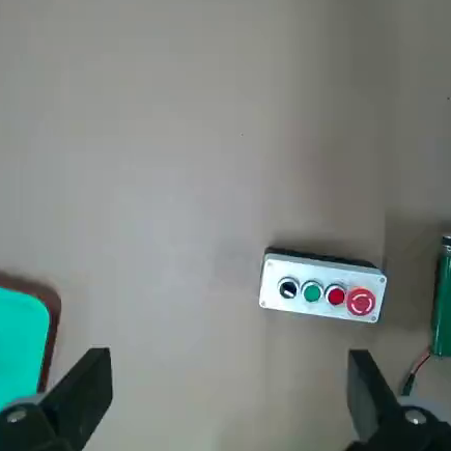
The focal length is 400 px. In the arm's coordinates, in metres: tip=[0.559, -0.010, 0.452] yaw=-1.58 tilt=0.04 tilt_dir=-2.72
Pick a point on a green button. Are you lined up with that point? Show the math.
Green button: at (312, 291)
Where the gripper would land: (247, 209)
Gap right in the image ~ 0.089 m
Gap up in the image ~ -0.105 m
Image right, in the arm's axes = (cos(yaw), sin(yaw)) = (cos(-1.58), sin(-1.58)) = (-0.009, -1.000)
Image up, in the arm's axes = (-sin(yaw), cos(yaw)) = (1.000, -0.009)
Move = gap right * image right + gap up * image up = 0.089 * (-0.009, -1.000) + (-0.105) * (1.000, -0.009) = (-0.106, -0.088) m
Target = tip + move = (0.559, -0.010) + (-0.106, -0.088) = (0.453, -0.098) m
Length of the move = sqrt((-0.106)**2 + (-0.088)**2) = 0.138 m
Lined up (within 0.02 m)? 0.138 >= 0.02, so no
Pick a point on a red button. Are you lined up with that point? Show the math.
Red button: at (361, 302)
Where the gripper would land: (247, 209)
Gap right in the image ~ 0.154 m
Gap up in the image ~ -0.118 m
Image right, in the arm's axes = (cos(yaw), sin(yaw)) = (cos(-1.58), sin(-1.58)) = (-0.009, -1.000)
Image up, in the arm's axes = (-sin(yaw), cos(yaw)) = (1.000, -0.009)
Move = gap right * image right + gap up * image up = 0.154 * (-0.009, -1.000) + (-0.118) * (1.000, -0.009) = (-0.119, -0.153) m
Target = tip + move = (0.559, -0.010) + (-0.119, -0.153) = (0.440, -0.163) m
Length of the move = sqrt((-0.119)**2 + (-0.153)**2) = 0.194 m
Lined up (within 0.02 m)? 0.194 >= 0.02, so no
